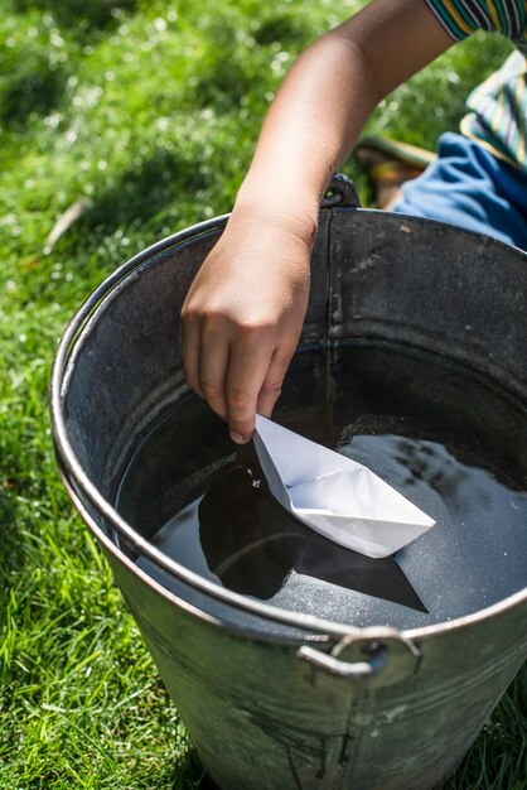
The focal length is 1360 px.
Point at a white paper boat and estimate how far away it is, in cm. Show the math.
Location: (335, 494)
Endpoints: (254, 439), (410, 540)
Apparent size = √((410 − 254)² + (540 − 439)²) = 186 px
True size ≈ 10.5 cm
Distance from the camera = focal length × true size ÷ apparent size = 1360 × 10.5 ÷ 186 = 76.8 cm
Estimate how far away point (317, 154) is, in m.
0.804
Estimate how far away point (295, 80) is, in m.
0.847
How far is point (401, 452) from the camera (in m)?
0.854
